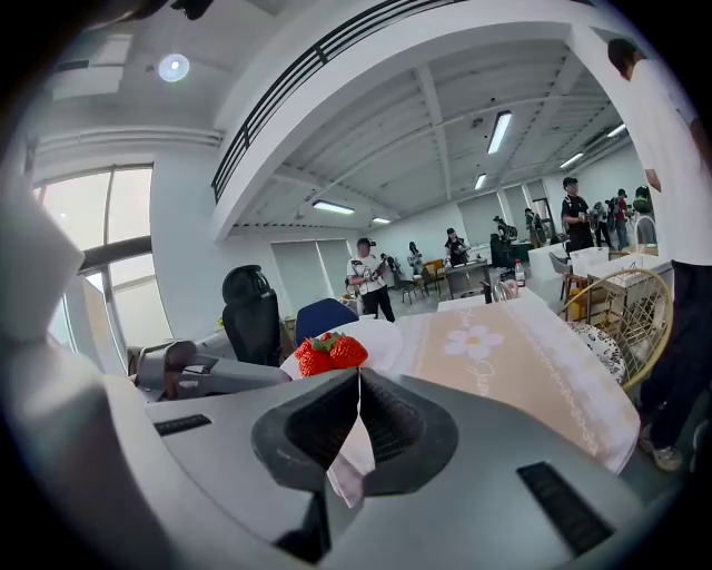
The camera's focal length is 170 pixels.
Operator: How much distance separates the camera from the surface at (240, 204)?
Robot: roughly 2.0 m
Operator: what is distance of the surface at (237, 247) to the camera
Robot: roughly 3.0 m
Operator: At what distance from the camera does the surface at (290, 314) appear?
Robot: roughly 3.8 m
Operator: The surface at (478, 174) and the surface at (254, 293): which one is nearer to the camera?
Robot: the surface at (254, 293)
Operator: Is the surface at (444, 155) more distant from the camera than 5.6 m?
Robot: no
